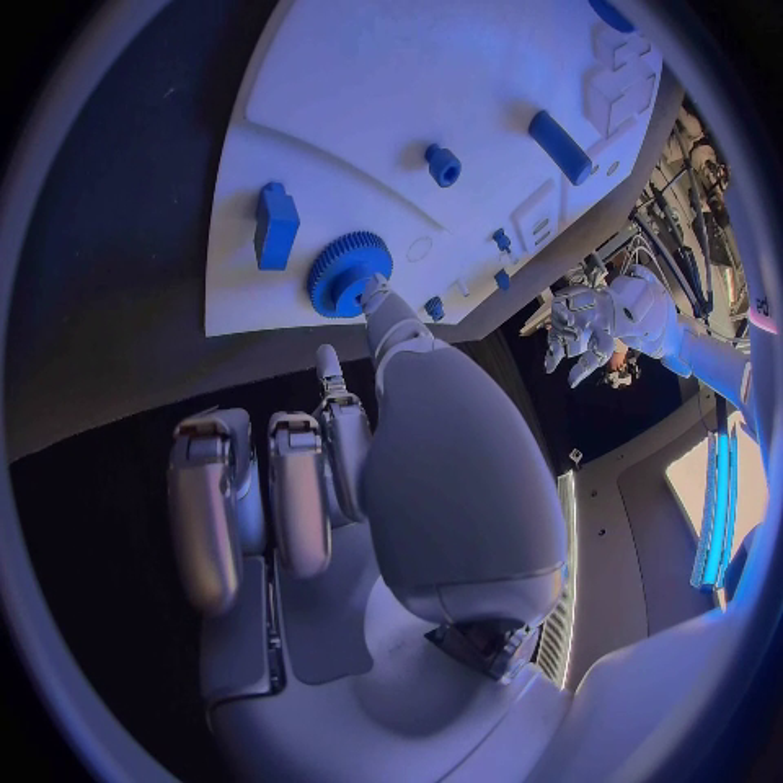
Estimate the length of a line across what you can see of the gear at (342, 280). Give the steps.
Actual span ≈ 5.6 cm
Opposite edges: (318, 313), (376, 235)
Apparent span = sqrt((376 - 318)^2 + (313 - 235)^2) = 97 px
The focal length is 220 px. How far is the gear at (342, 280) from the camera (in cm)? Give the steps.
Depth = focal length * actual span / apparent span = 220 * 5.6 / 97 = 12.7 cm
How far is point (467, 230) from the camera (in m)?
0.164
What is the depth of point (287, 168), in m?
0.068
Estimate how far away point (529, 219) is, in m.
0.170
